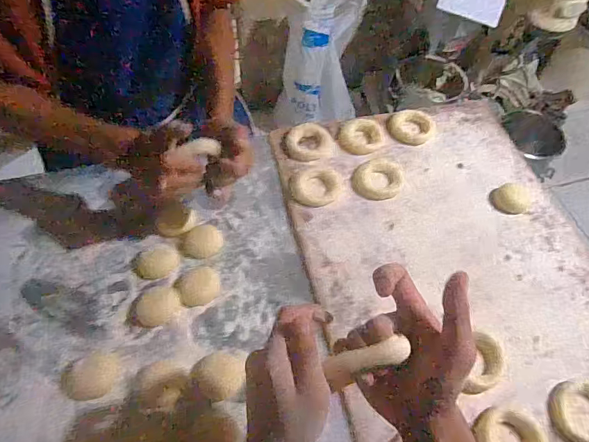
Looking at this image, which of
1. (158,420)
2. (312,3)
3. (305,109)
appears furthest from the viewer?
(305,109)

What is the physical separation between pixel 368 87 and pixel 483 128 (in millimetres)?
1097

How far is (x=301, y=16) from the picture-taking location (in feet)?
5.260

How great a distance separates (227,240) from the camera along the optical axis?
0.644 metres

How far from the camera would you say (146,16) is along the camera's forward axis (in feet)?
1.880

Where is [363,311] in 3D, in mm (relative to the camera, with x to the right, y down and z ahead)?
(99, 130, 595)

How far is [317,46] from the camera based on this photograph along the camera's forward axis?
1657 millimetres

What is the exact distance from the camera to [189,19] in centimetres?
59.7

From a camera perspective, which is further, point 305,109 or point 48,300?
point 305,109

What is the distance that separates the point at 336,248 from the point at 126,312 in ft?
1.032

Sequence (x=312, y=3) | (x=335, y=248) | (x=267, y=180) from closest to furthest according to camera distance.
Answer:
(x=335, y=248)
(x=267, y=180)
(x=312, y=3)

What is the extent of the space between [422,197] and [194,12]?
1.484ft

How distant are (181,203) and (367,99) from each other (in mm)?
1415

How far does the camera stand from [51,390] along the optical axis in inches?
20.42

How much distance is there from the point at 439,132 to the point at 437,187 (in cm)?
12.8

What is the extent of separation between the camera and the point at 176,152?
1.779 feet

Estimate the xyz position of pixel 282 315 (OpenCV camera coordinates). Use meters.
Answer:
(-0.010, 0.079, 0.349)

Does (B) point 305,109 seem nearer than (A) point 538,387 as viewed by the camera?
No

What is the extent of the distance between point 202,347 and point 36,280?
26.3cm

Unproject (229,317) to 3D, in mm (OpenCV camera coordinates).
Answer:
(-90, 135, 580)

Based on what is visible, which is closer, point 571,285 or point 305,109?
point 571,285

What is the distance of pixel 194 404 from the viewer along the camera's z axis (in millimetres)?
514

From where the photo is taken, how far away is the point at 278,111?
1879mm
